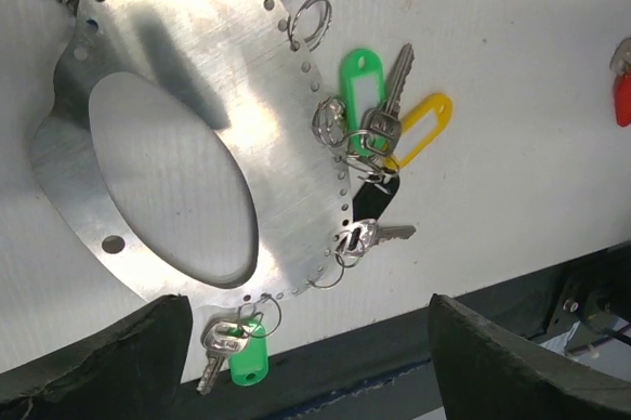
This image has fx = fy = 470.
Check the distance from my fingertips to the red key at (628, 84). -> Distance is 289 mm.
